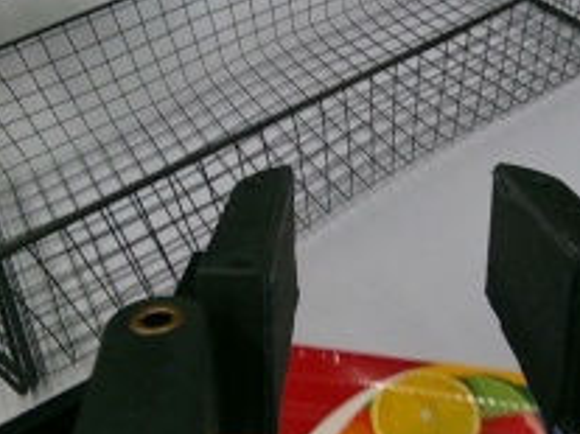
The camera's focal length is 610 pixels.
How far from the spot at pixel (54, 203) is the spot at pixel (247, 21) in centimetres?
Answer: Approximately 18.4 centimetres.
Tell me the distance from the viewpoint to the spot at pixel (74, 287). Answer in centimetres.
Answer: About 29.8 centimetres.
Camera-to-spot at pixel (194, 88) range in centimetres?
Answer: The spot at pixel (194, 88) sits about 38.2 centimetres away.
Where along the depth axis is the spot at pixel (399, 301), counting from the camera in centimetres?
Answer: Maybe 26.7 centimetres.
